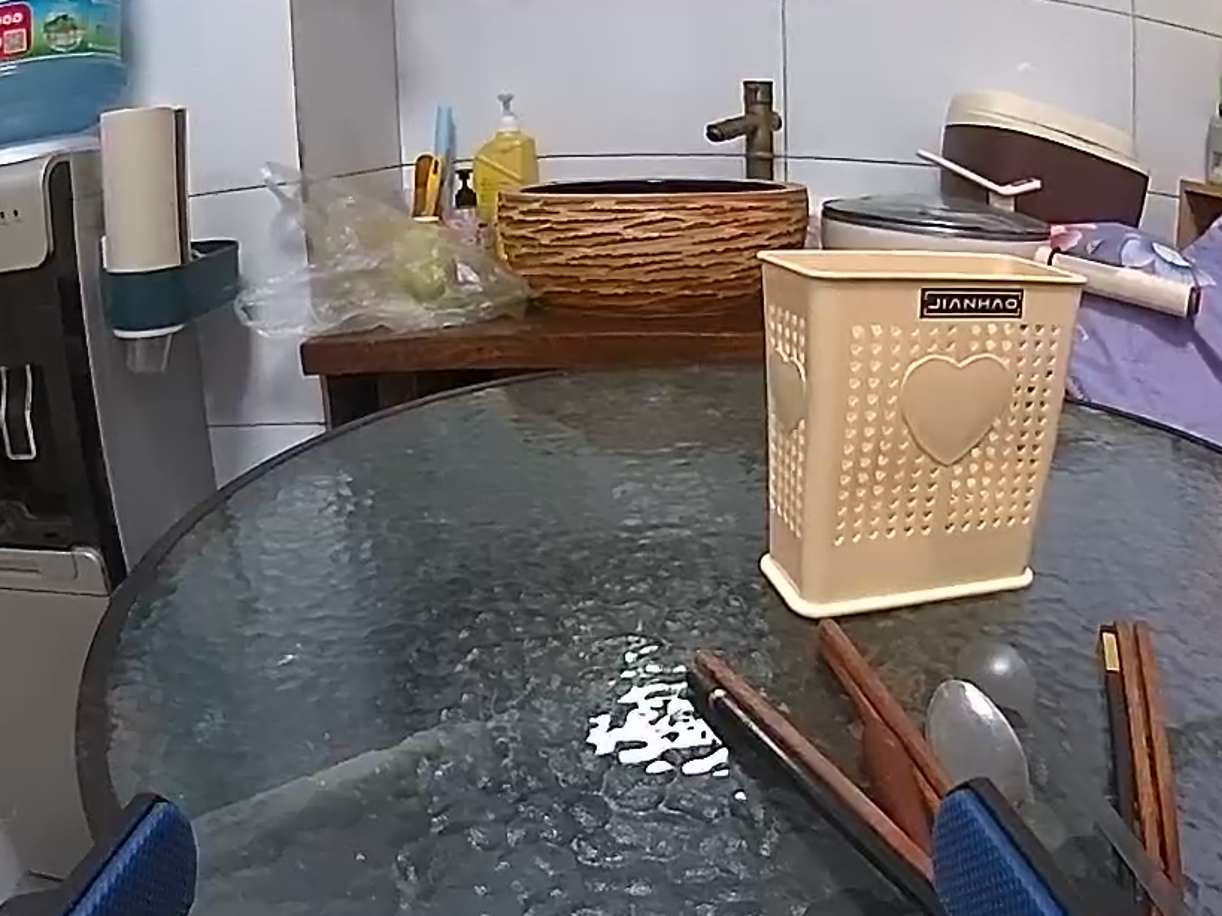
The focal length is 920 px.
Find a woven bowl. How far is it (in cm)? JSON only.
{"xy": [615, 242], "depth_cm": 96.2}
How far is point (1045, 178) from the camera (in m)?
1.025
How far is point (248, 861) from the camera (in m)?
0.277
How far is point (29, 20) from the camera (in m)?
0.719
